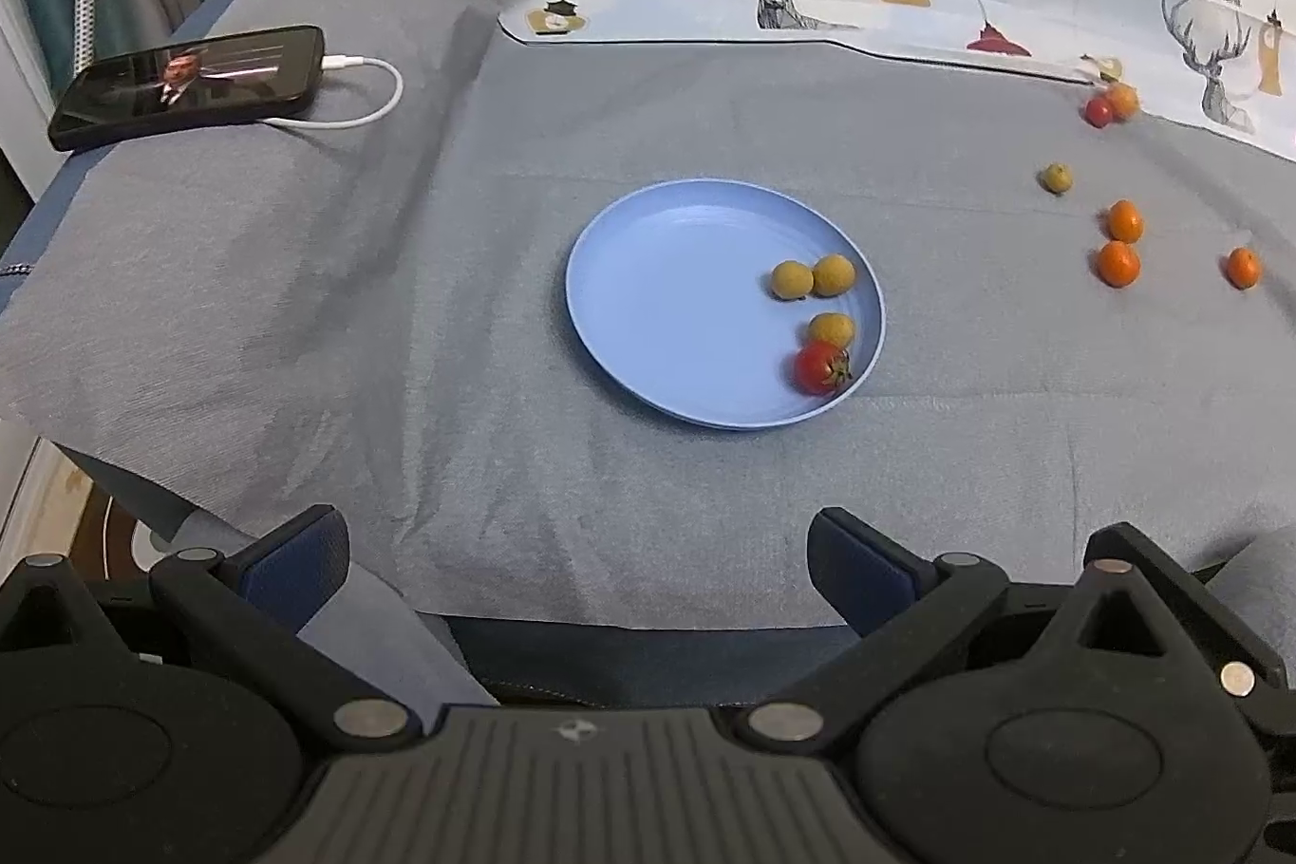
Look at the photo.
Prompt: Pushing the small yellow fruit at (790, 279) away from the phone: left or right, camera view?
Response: right

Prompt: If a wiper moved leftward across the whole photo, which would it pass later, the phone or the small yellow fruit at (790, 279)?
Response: the phone

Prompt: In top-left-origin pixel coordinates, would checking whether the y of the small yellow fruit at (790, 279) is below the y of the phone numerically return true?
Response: no

